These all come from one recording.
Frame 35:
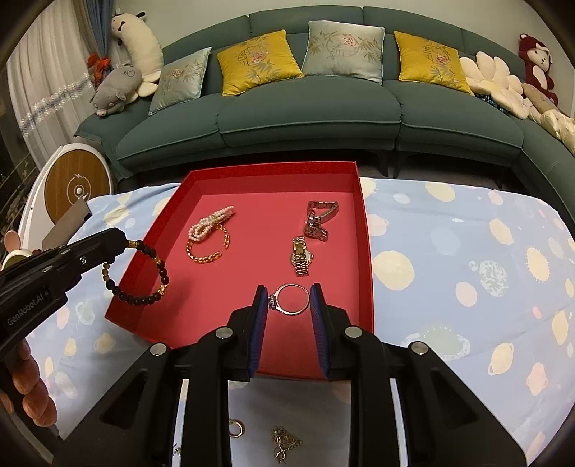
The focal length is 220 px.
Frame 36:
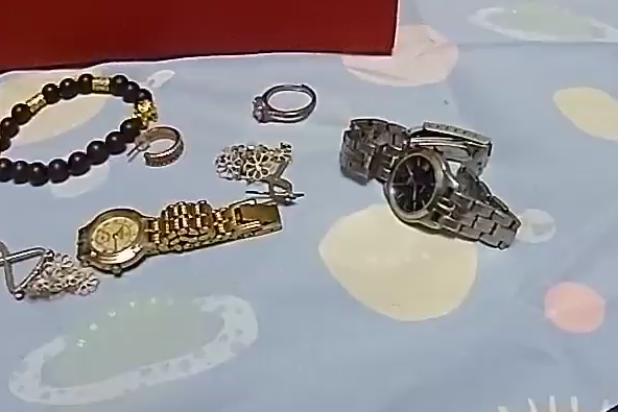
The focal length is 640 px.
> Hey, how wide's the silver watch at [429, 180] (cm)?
5.3 cm
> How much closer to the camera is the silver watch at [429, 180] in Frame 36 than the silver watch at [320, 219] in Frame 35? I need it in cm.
5.9 cm
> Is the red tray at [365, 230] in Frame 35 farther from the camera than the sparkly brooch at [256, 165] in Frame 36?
no
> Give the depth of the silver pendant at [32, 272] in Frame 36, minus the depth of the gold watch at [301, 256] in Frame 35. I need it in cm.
-3.0 cm
